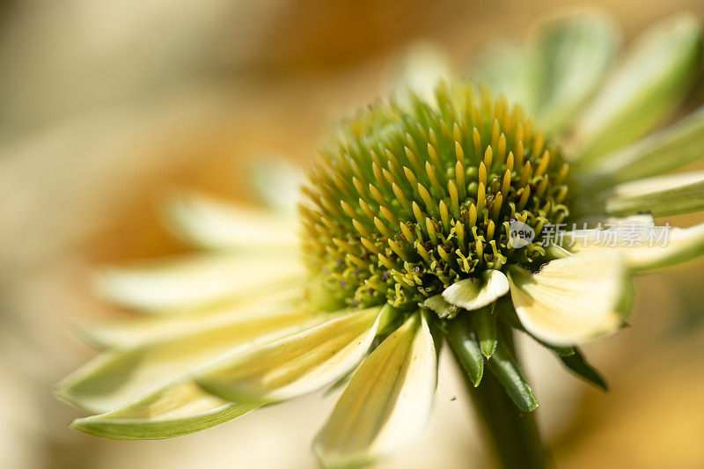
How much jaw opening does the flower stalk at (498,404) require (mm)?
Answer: Looks like 6 mm.
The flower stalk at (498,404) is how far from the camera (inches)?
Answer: 4.3 in from the camera.
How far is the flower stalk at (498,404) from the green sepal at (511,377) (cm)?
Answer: About 1.2 cm, straight-line.
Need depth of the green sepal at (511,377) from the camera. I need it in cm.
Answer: Estimated at 9.9 cm.
